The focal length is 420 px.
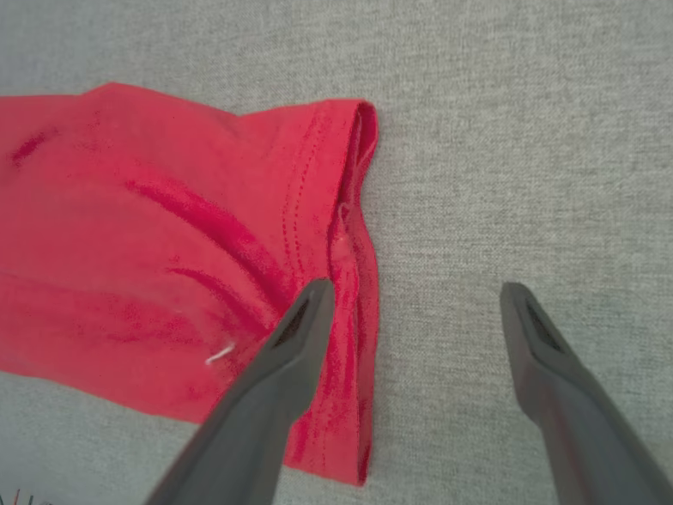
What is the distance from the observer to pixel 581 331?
0.396ft

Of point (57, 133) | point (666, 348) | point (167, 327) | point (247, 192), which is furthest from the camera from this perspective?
point (57, 133)

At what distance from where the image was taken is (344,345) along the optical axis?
150 millimetres

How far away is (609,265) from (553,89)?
58 mm

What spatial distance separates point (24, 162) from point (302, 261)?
0.164 metres

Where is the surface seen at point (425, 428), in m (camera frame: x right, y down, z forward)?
(0.031, 0.062, 0.146)

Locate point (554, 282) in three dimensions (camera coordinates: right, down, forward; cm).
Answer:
(6.8, 0.9, 12.4)

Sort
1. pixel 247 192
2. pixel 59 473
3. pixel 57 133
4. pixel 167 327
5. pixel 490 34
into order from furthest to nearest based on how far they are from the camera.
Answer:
1. pixel 59 473
2. pixel 57 133
3. pixel 167 327
4. pixel 247 192
5. pixel 490 34

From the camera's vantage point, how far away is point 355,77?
0.157m

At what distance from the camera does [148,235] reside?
188 millimetres

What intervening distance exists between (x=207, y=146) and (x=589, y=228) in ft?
0.462

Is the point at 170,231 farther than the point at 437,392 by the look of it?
Yes

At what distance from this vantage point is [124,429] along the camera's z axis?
0.725 ft

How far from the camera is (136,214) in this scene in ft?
0.623

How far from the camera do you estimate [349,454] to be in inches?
5.97

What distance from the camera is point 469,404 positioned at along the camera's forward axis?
0.138m

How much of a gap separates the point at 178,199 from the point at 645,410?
18.3 cm

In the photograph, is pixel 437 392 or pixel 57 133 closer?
pixel 437 392

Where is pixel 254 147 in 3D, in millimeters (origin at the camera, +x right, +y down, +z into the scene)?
(-30, -39, 162)

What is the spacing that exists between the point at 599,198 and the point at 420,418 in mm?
95

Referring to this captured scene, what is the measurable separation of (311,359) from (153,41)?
18.6 centimetres

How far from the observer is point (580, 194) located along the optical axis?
0.396ft
